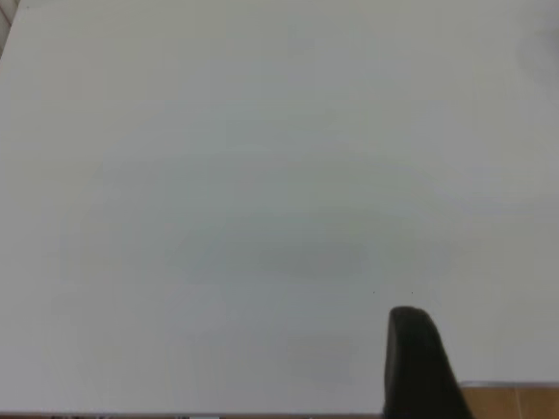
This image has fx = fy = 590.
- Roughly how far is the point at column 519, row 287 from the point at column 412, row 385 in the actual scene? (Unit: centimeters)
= 43.1
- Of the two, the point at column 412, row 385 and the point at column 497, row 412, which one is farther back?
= point at column 497, row 412
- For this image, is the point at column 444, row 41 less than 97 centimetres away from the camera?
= yes
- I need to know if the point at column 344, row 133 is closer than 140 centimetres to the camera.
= yes
